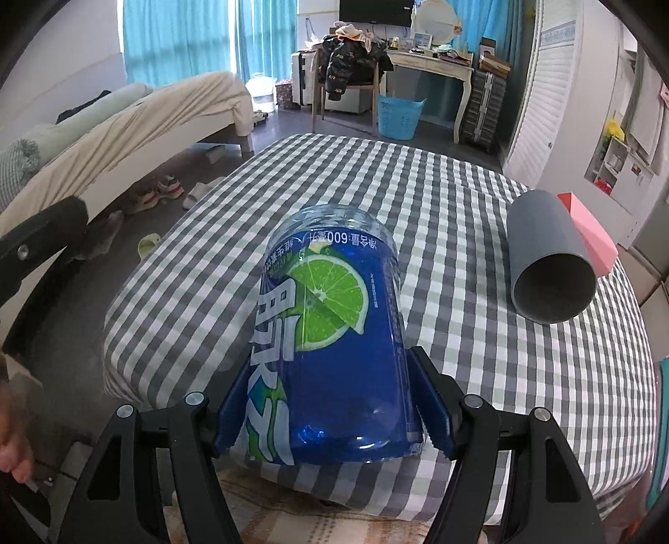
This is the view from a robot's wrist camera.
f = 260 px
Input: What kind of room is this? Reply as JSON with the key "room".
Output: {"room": "bedroom"}
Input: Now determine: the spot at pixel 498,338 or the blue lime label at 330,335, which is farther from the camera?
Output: That would be the spot at pixel 498,338.
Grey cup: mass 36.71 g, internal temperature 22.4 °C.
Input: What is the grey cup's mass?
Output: The grey cup's mass is 36.71 g.
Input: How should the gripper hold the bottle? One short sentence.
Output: Grip it gently around its sides so the plastic isn't crushed.
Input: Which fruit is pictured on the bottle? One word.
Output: Lime
